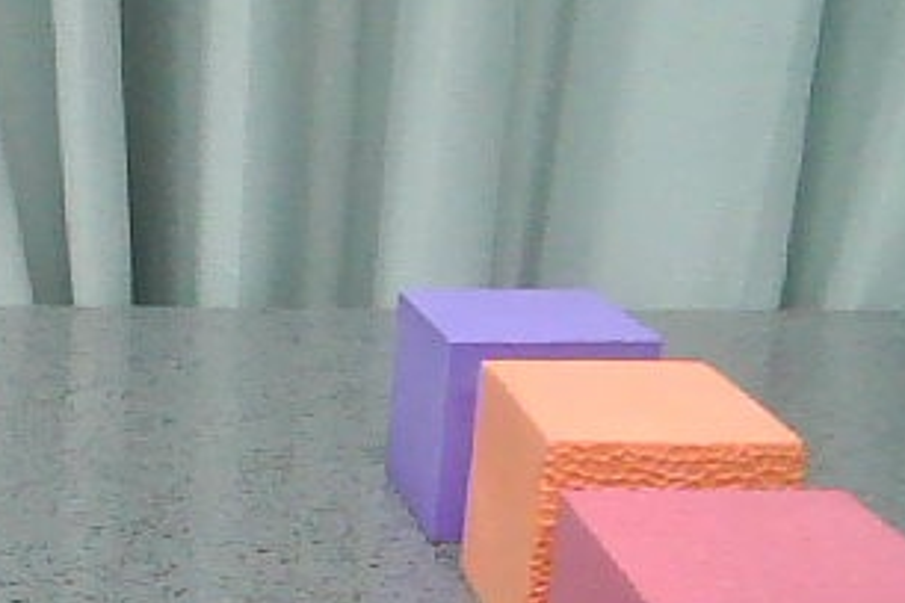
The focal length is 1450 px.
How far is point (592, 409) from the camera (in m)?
0.337
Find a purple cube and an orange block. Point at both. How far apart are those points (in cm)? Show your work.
Purple cube: pixel (451, 332), depth: about 40.1 cm
Orange block: pixel (560, 424), depth: about 32.7 cm
Difference in the image plane: about 3.1 cm
Depth difference = 40.1 - 32.7 = 7.4 cm
Distance = sqrt(difference in the image plane^2 + depth difference^2) = sqrt(3.1^2 + 7.4^2) = 8.0 cm
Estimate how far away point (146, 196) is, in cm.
67.8
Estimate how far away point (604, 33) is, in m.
0.655
